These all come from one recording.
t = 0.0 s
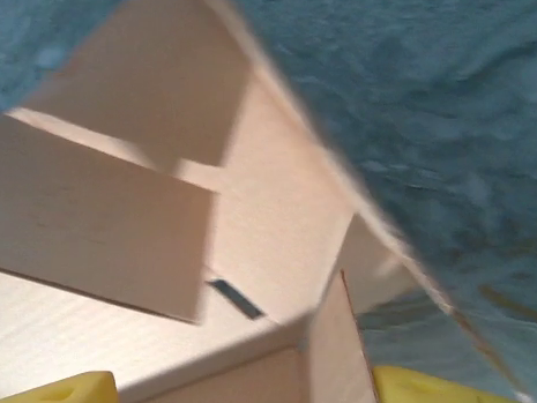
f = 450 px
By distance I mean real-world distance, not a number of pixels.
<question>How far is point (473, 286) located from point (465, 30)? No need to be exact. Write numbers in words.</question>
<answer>Seven centimetres.</answer>
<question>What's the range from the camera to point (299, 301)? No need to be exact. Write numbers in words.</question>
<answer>Fifteen centimetres.</answer>
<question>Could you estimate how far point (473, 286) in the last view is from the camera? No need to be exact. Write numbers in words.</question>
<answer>Thirteen centimetres.</answer>
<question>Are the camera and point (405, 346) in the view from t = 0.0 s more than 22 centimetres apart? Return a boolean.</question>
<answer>False</answer>
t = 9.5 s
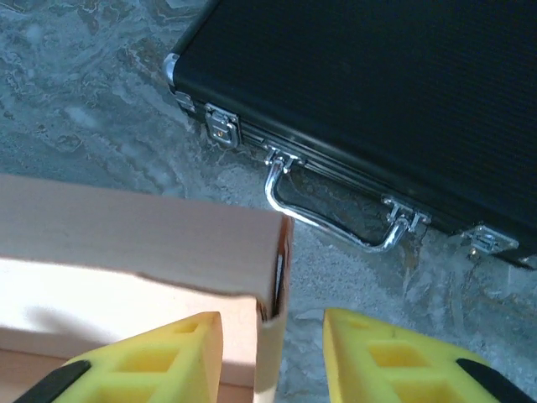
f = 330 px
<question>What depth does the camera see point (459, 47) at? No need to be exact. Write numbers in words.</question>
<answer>Twenty-two centimetres.</answer>
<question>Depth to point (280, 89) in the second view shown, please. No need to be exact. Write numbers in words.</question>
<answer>Twenty-two centimetres.</answer>
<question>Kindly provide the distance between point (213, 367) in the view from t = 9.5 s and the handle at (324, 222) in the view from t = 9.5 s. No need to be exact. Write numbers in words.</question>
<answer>Seventeen centimetres.</answer>
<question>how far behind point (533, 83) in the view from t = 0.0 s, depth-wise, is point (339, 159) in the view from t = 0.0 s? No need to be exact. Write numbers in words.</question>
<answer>Three centimetres.</answer>
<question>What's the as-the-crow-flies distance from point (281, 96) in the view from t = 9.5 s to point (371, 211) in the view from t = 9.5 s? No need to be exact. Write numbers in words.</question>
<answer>Eleven centimetres.</answer>
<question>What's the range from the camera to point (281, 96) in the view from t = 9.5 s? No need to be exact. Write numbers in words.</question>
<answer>Twenty-one centimetres.</answer>
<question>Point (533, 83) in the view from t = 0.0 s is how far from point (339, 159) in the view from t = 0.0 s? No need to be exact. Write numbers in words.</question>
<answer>Six centimetres.</answer>
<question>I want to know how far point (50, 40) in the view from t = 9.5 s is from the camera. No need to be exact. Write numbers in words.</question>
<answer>Thirty-one centimetres.</answer>
